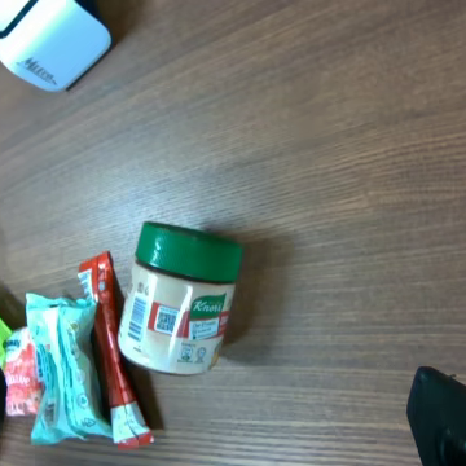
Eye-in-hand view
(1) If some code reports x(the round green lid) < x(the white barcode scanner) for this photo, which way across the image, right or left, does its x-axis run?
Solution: Left
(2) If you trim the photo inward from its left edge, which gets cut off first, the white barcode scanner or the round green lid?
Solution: The white barcode scanner
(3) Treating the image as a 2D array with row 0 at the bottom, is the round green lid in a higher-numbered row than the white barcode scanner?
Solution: No
